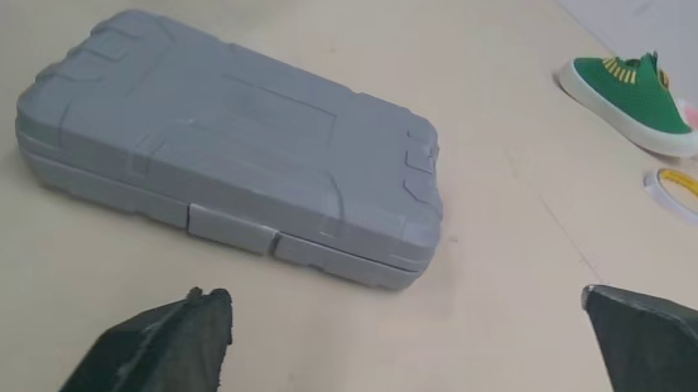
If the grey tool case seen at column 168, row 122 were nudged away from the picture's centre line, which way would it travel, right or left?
left
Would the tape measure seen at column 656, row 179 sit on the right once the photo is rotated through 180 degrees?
no
